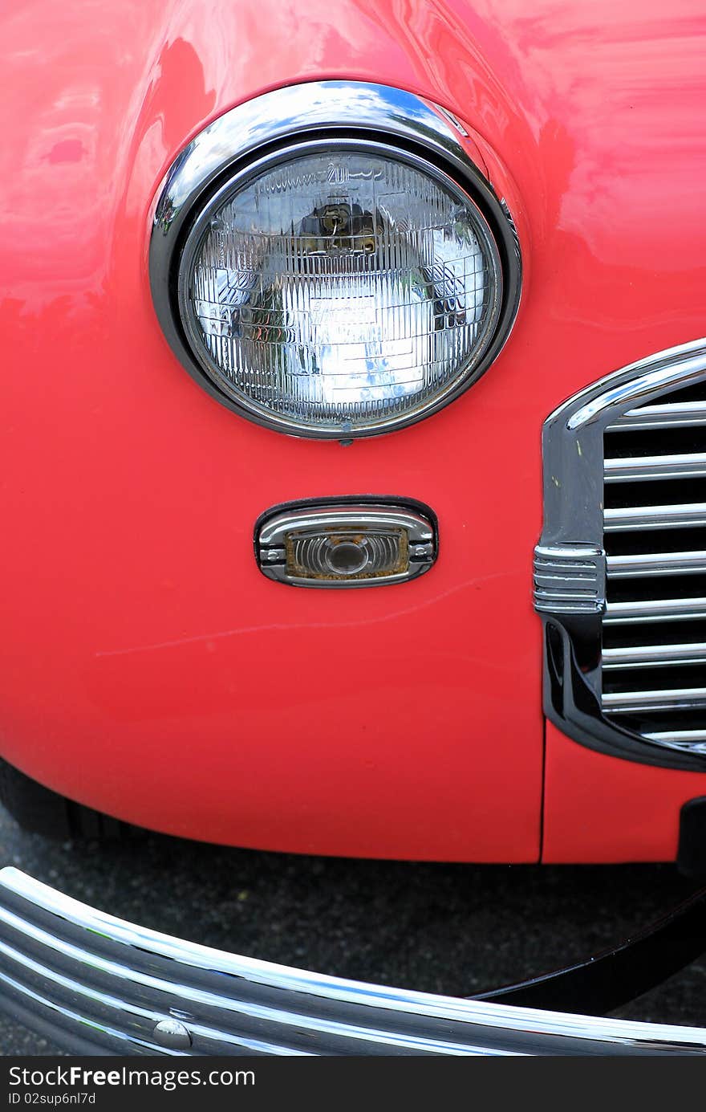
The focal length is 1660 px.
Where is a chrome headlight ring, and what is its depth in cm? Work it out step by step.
Pixel: (299, 138)
Edge pixels: (152, 225), (506, 208)
Size in the image = √((506 - 152)² + (225 - 208)²) = 354 px
True size ≈ 19.0 cm
Depth = focal length × true size / size in the image = 1660 × 19.0 / 354 = 89.1 cm
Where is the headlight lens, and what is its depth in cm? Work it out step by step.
Pixel: (339, 289)
Edge pixels: (179, 300), (501, 278)
Size in the image = √((501 - 179)² + (300 - 278)²) = 323 px
True size ≈ 17.8 cm
Depth = focal length × true size / size in the image = 1660 × 17.8 / 323 = 91.5 cm
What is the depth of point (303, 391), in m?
0.93
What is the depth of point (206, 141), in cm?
89.1
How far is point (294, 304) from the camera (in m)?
0.91
